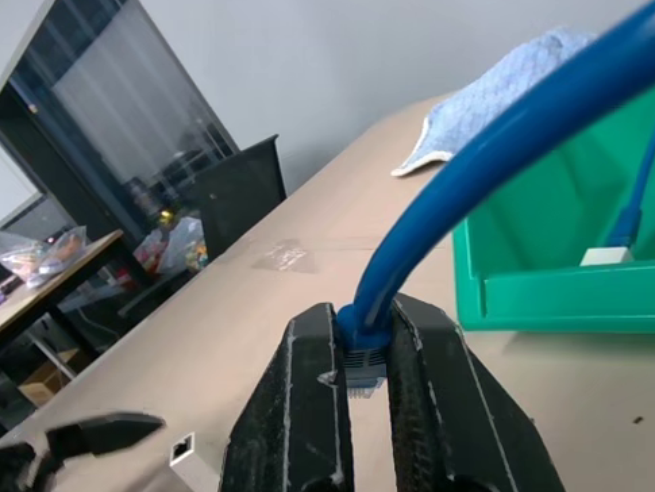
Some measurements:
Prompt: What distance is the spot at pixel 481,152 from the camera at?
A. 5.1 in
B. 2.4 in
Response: B. 2.4 in

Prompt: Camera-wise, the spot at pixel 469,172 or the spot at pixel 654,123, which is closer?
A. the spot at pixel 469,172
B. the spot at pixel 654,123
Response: A. the spot at pixel 469,172

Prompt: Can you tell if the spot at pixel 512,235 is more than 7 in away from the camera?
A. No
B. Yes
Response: B. Yes

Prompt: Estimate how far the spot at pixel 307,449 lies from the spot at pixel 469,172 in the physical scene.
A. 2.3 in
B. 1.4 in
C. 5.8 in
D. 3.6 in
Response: B. 1.4 in

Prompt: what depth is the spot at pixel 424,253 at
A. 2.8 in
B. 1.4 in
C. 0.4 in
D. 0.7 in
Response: A. 2.8 in

